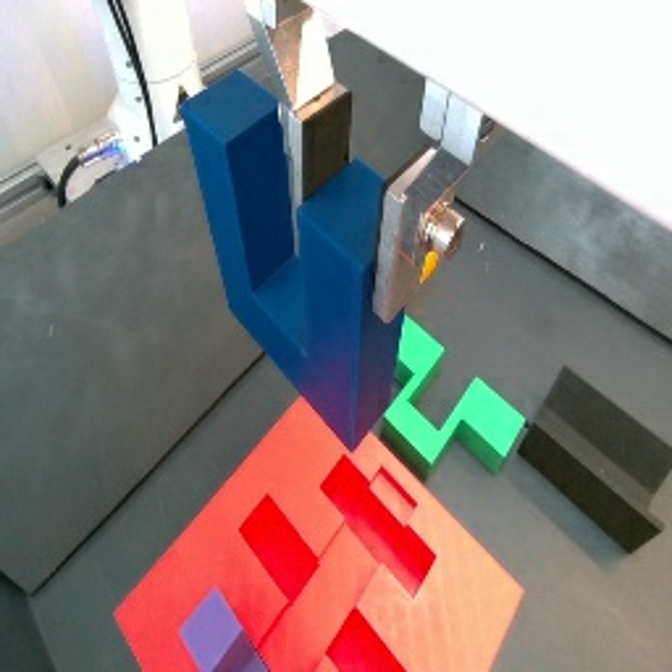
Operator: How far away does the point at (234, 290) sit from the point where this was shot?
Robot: About 22.5 cm.
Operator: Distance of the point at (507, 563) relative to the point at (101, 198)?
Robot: About 47.0 cm.
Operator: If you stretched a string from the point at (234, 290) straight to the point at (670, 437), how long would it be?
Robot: About 49.2 cm.
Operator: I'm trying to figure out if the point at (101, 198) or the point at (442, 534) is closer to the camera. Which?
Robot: The point at (442, 534).
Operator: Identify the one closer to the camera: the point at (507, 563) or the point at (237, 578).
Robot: The point at (237, 578).
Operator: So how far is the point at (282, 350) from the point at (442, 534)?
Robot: About 21.6 cm.
